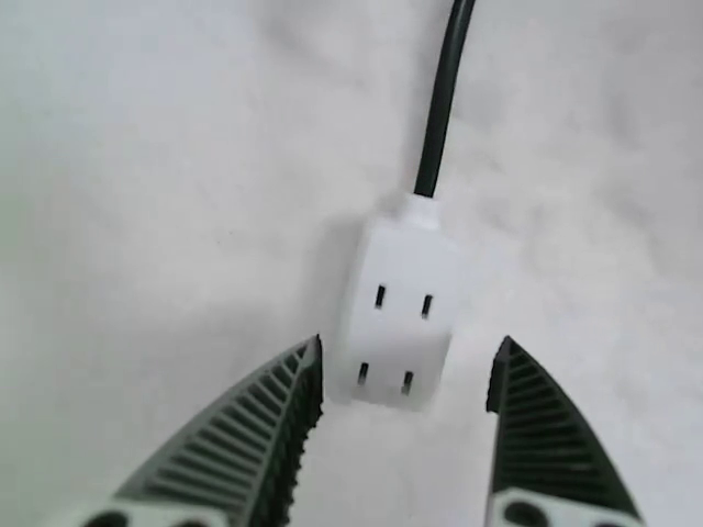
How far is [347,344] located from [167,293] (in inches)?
2.29

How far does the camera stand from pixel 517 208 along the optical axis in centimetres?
13.9

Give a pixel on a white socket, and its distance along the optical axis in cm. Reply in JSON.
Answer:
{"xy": [397, 292], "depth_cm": 13.6}

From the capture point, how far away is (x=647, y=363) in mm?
155

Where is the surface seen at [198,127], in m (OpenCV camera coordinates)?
(-0.042, -0.037, 0.135)

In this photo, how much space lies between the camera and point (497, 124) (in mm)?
132

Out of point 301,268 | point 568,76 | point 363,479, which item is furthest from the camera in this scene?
point 363,479

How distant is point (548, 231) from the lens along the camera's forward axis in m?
0.14

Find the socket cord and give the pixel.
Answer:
(443,99)

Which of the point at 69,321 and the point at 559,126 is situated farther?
the point at 69,321

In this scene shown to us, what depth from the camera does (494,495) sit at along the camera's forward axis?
79 mm

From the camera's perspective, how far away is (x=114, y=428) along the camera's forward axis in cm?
17.0

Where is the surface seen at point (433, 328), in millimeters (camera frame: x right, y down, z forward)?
(22, 18, 136)

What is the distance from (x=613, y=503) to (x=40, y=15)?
166 millimetres

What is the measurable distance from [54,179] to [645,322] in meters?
0.18

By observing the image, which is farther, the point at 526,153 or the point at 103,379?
the point at 103,379

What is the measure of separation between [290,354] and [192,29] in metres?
0.09

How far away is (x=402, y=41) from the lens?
12.6 centimetres

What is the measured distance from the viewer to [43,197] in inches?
5.64
